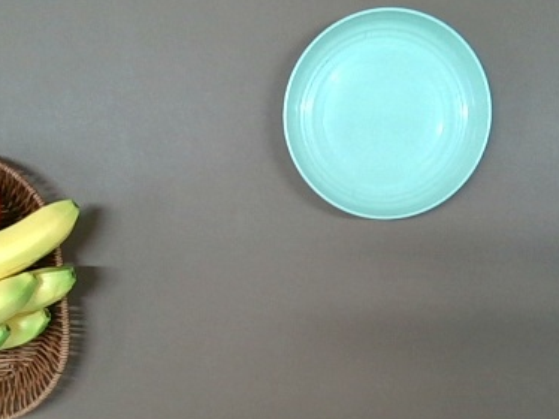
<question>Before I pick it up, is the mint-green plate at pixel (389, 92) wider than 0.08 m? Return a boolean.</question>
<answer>True</answer>
